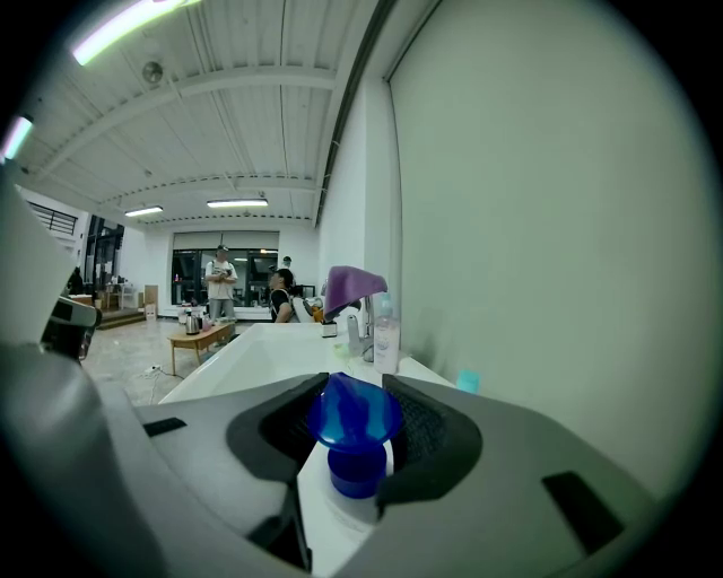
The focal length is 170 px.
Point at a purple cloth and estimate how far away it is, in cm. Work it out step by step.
Position in the image: (350, 283)
Edges: (337, 267), (355, 300)
Size in the image = √((355 − 337)² + (300 − 267)²) = 38 px
Real size ≈ 10.1 cm
Depth = focal length × real size / size in the image = 170 × 10.1 / 38 = 45.2 cm
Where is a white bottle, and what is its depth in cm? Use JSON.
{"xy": [388, 334], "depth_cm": 36.2}
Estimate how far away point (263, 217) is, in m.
3.773
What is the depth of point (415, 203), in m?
0.650
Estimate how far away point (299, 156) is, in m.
2.054
